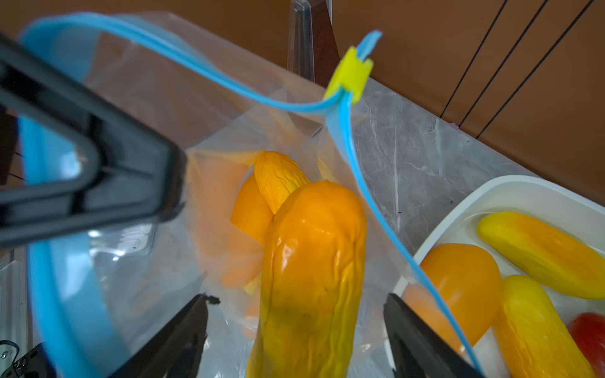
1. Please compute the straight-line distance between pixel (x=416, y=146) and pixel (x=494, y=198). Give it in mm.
approximately 144 millimetres
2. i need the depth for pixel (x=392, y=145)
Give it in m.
approximately 0.396 metres
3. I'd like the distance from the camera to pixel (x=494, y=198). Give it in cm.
approximately 27.6 centimetres
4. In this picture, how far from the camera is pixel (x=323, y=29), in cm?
approximately 30.8 centimetres
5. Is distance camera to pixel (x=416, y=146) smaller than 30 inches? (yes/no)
yes
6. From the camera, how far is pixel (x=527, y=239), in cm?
approximately 25.2 centimetres
